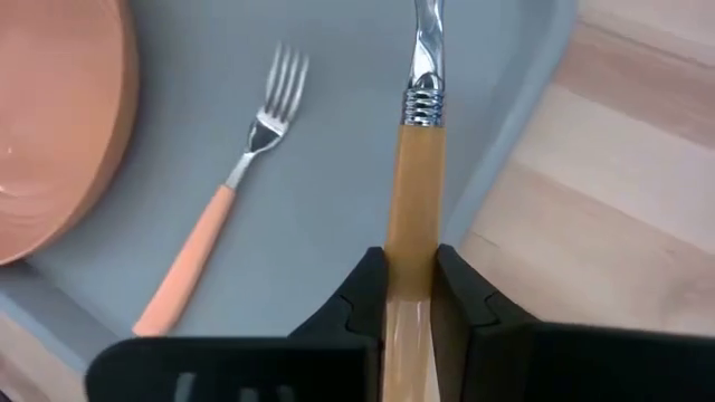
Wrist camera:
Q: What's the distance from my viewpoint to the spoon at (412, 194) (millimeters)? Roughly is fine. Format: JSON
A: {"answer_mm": 98}
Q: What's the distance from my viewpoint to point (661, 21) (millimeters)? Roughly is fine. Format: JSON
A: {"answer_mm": 177}
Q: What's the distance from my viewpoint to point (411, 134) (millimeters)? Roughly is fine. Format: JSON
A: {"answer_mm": 98}
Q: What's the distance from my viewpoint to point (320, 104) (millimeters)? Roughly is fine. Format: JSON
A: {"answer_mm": 219}
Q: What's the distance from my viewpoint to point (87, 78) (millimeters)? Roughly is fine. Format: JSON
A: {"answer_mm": 261}
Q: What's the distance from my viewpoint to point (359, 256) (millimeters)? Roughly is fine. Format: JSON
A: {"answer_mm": 210}
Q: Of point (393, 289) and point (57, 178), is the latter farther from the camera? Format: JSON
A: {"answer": true}
